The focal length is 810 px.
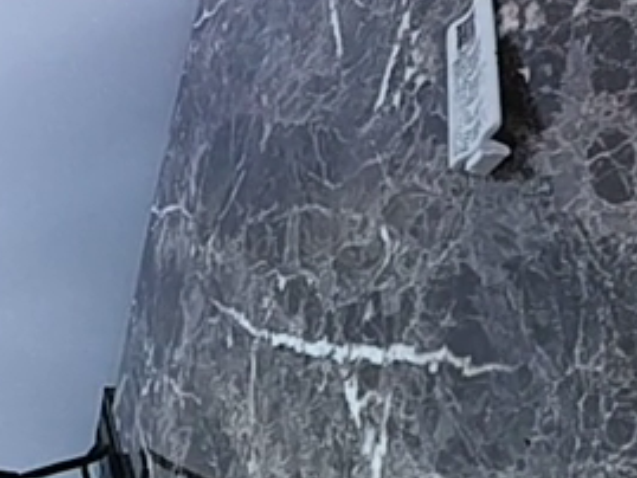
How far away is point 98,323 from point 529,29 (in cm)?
60.1

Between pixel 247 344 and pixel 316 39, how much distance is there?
0.15 m

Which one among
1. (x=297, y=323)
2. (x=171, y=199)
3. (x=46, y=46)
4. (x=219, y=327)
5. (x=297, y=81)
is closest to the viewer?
(x=297, y=323)

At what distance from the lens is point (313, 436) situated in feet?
0.97

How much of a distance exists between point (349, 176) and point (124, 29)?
0.44 m

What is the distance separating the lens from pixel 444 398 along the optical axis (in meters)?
0.22

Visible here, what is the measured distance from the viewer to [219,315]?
43.9 cm

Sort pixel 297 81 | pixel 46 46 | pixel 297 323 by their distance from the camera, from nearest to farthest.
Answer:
pixel 297 323, pixel 297 81, pixel 46 46

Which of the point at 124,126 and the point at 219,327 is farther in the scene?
the point at 124,126

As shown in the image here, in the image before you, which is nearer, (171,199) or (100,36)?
(171,199)

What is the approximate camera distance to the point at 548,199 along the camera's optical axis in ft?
0.63

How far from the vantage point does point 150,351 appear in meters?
0.60

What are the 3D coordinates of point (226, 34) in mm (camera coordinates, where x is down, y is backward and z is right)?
(-142, -549, -62)

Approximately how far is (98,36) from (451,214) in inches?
20.62

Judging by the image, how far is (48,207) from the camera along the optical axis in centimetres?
69.6

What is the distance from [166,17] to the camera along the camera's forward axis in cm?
68.6

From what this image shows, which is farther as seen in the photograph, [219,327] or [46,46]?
[46,46]

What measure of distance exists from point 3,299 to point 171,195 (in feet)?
0.69

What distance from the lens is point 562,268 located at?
0.599ft

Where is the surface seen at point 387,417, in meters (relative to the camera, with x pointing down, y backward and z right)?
(0.055, -0.246, 0.022)

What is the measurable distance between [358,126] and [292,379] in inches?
4.10

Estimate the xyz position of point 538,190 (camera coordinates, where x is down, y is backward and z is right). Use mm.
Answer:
(-13, -198, 55)

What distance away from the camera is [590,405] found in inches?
6.48
